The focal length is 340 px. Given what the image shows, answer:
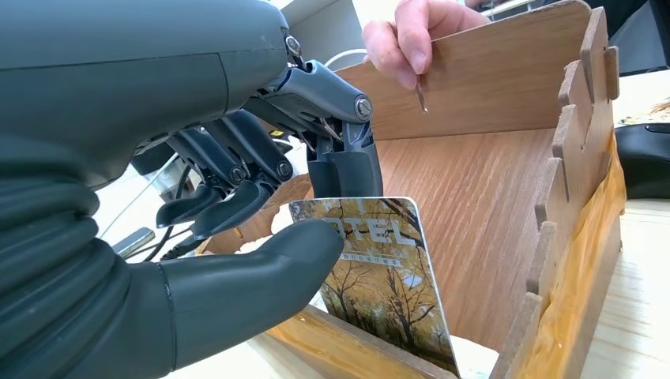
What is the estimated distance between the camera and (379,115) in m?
0.259

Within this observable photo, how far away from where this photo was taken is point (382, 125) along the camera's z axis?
0.860 ft

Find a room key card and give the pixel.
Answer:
(385, 284)

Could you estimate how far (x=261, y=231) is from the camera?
255mm
